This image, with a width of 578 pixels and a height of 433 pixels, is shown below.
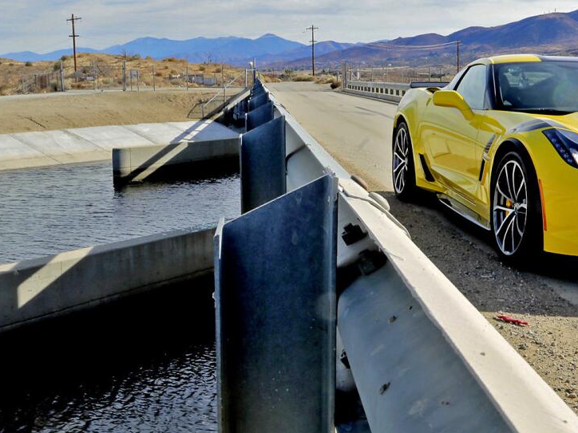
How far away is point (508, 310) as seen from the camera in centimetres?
471

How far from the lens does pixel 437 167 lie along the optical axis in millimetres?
7560

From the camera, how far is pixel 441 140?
7.36 meters

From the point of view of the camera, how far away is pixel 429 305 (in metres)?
1.63

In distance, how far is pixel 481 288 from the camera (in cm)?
518

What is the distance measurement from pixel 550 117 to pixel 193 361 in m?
3.48

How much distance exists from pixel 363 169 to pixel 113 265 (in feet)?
15.7

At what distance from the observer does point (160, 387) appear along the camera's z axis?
650 cm

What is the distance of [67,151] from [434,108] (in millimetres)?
18626

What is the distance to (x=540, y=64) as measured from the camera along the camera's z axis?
22.8ft

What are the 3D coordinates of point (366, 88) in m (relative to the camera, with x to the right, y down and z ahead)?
(4.49, -7.42, 48.80)

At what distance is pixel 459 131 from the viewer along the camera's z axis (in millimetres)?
6903

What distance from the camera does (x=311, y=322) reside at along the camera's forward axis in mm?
2194

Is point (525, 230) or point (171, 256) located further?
point (171, 256)

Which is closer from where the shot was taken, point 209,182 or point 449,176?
point 449,176

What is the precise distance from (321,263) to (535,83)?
512cm

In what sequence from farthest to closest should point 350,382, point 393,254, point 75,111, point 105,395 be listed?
point 75,111 → point 105,395 → point 350,382 → point 393,254

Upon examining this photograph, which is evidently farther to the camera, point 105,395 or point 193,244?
point 193,244

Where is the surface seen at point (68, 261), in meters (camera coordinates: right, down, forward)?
(-1.91, 0.39, 7.51)

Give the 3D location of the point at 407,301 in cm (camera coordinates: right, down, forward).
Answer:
(25, 18, 177)

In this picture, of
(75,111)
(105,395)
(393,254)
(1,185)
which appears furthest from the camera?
(75,111)

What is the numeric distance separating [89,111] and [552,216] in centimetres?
2797

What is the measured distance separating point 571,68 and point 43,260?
479 cm
